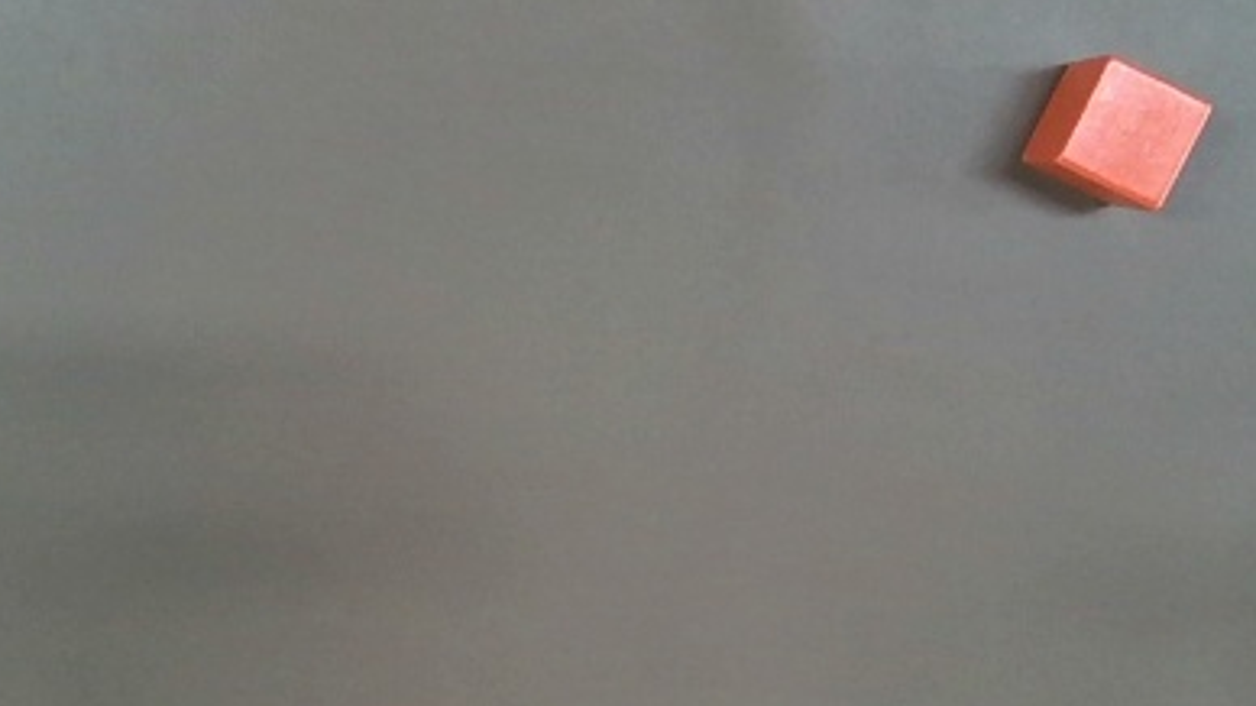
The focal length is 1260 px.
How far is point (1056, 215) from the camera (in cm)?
56.8
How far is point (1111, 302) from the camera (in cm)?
57.3
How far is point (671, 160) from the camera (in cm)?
56.7
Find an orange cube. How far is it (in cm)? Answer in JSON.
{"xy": [1118, 131], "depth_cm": 51.8}
